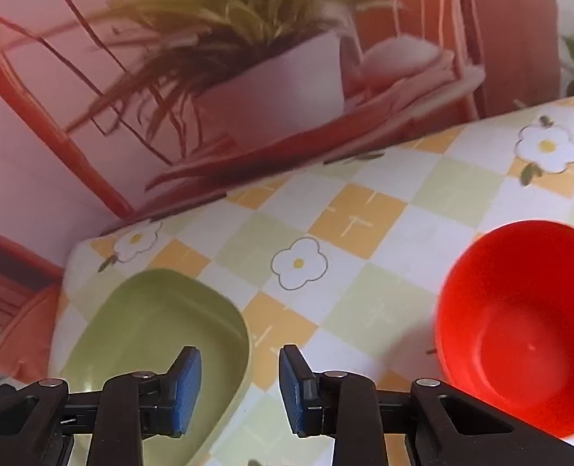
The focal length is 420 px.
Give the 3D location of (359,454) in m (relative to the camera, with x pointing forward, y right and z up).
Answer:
(0.063, 0.013, -0.037)

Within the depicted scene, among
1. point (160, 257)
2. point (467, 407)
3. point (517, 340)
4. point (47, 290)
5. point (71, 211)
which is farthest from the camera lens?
point (47, 290)

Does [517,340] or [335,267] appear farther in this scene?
[335,267]

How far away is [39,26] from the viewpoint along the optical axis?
239 mm

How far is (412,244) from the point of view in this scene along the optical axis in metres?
0.287

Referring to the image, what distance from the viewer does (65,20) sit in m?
0.246

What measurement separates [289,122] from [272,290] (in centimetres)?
17.7

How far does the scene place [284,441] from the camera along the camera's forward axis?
241 millimetres

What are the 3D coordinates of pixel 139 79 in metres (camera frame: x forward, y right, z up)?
(0.318, -0.118, 0.129)

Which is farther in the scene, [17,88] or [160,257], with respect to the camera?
[160,257]

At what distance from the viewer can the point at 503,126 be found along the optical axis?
0.319m

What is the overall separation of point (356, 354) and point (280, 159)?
232 millimetres

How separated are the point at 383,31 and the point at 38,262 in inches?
17.92

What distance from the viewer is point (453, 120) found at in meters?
0.441

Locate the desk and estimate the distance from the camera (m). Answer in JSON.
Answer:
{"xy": [370, 223], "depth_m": 0.308}

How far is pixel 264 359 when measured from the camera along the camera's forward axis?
27.7cm

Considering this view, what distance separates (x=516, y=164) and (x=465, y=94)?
0.544ft

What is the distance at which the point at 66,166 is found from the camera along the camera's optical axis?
0.354 m
